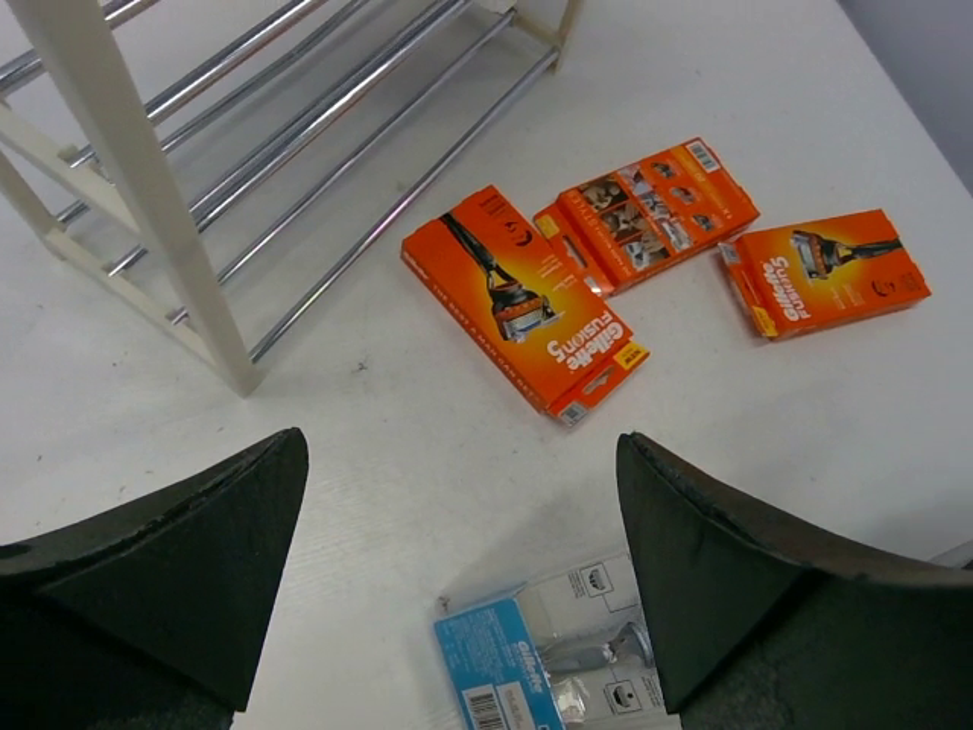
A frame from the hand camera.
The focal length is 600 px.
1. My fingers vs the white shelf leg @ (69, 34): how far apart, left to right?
About 10.4 cm left.
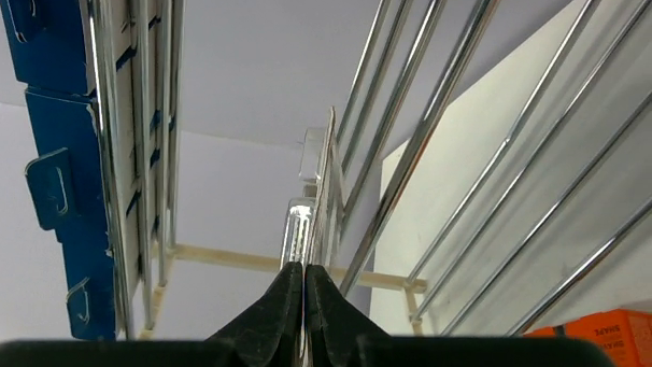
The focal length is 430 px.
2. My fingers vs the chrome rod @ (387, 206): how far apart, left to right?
About 5.2 cm right.
